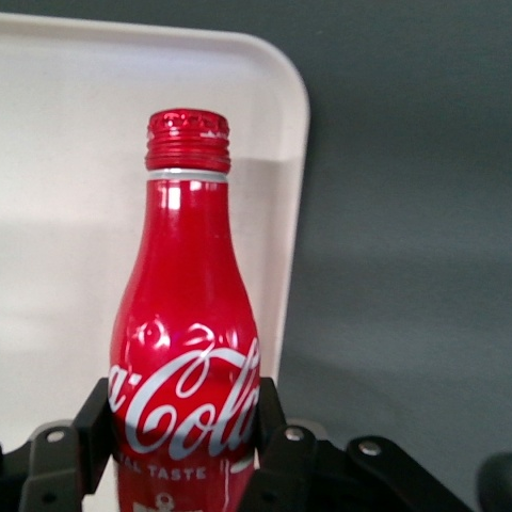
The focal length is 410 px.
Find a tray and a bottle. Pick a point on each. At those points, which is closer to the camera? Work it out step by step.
Tray: pixel (3, 122), depth: about 19.5 cm
Bottle: pixel (184, 372), depth: about 10.8 cm
Compare the depths: 10.8 < 19.5
Answer: bottle
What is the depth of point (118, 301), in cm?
20.4
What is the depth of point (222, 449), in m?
0.113
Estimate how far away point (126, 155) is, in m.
0.196
